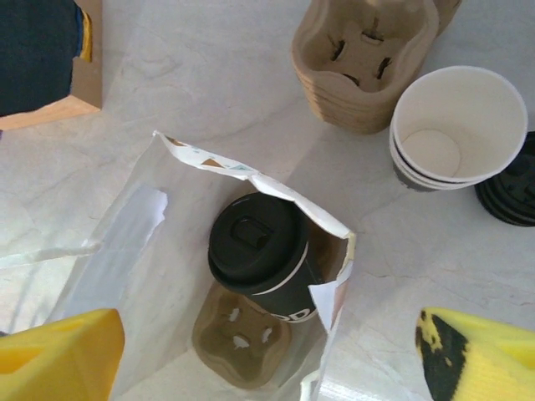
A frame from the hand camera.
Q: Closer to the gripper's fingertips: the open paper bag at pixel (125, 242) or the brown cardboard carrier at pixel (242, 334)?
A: open paper bag
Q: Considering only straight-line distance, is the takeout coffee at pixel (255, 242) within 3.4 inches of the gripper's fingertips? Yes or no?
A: no
